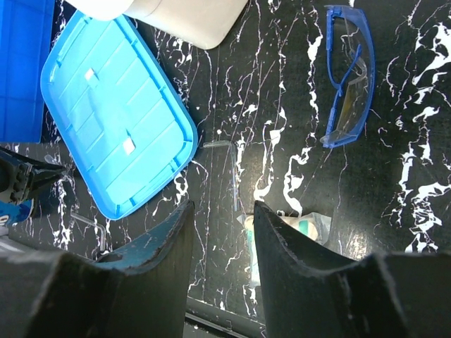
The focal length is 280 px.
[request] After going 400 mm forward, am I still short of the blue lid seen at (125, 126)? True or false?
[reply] False.
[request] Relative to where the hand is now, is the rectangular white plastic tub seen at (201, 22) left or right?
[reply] Left, no doubt.
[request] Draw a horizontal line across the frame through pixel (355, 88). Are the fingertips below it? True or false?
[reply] True.
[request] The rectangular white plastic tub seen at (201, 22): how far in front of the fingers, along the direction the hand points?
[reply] 246 mm along the approach axis.
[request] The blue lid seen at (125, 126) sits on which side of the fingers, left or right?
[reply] Left, I think.
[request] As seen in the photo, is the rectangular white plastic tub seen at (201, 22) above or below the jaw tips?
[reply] In the photo, the rectangular white plastic tub seen at (201, 22) is above the jaw tips.
